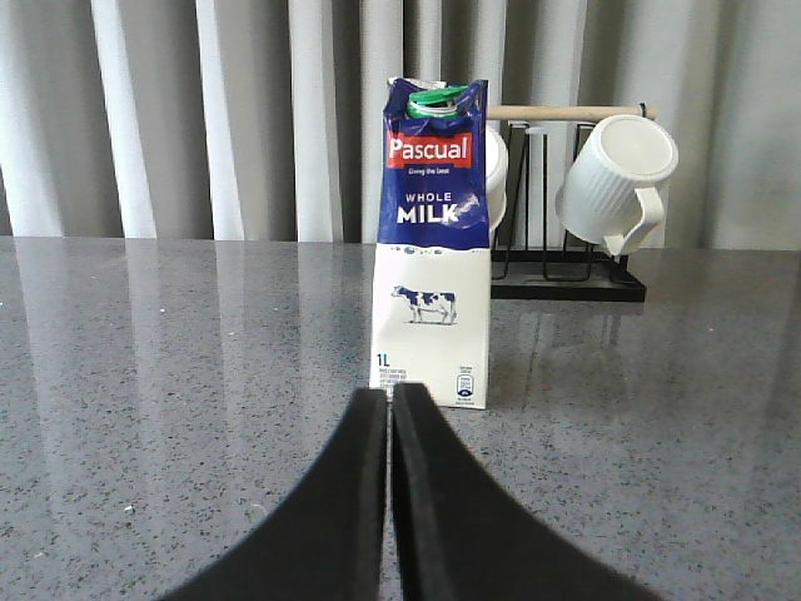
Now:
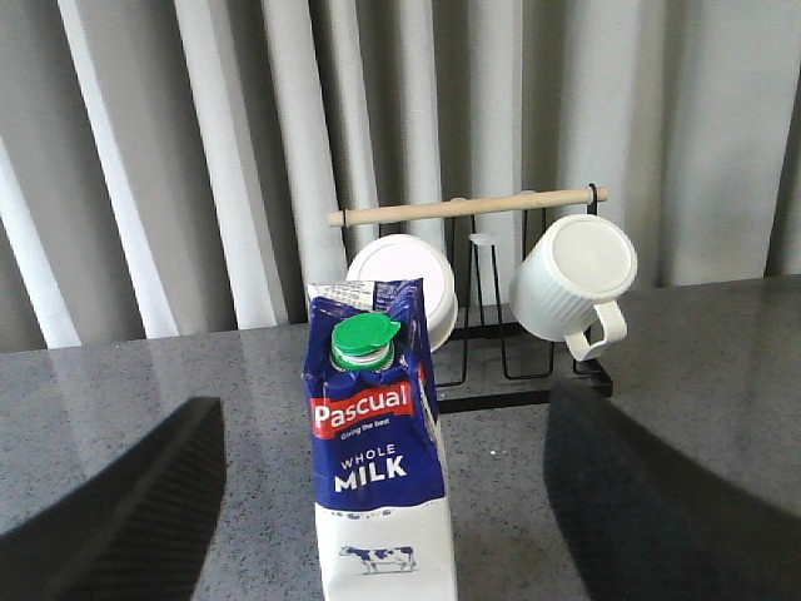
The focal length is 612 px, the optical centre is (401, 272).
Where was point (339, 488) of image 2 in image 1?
[401, 219]
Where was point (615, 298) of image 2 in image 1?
[655, 182]
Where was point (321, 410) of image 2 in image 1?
[395, 142]
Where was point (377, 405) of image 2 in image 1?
[441, 154]
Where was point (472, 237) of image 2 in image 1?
[526, 130]
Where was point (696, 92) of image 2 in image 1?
[746, 60]
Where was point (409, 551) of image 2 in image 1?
[452, 299]
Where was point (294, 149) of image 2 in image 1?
[371, 70]
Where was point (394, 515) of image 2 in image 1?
[444, 255]
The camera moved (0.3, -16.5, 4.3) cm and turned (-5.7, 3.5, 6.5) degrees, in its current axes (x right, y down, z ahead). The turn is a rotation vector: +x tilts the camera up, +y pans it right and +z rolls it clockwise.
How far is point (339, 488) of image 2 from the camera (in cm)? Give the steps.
In image 1: (401, 219)
Lens distortion: small
With the camera's turn undone = (401, 219) rotated by (5.7, -3.5, -6.5) degrees = (354, 159)
Parallax in y = 159 - 488 = -329 px
Pixels from centre = 159 - 272 = -113 px
Depth = (focal length · move down - pixels from centre · move ahead) / parallax = (612 · (-16.5) - (-113) · 4.3) / (-329) = (-10098 - (-485.9)) / (-329) = -9612.1 / (-329) = 29.2 cm
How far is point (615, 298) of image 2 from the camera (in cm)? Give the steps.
In image 1: (655, 182)
Lens distortion: small
With the camera's turn undone = (655, 182) rotated by (5.7, -3.5, -6.5) degrees = (602, 95)
Parallax in y = 95 - 298 = -203 px
Pixels from centre = 95 - 272 = -177 px
Depth = (focal length · move down - pixels from centre · move ahead) / parallax = (612 · (-16.5) - (-177) · 4.3) / (-203) = (-10098 - (-761.1)) / (-203) = -9336.9 / (-203) = 46.0 cm
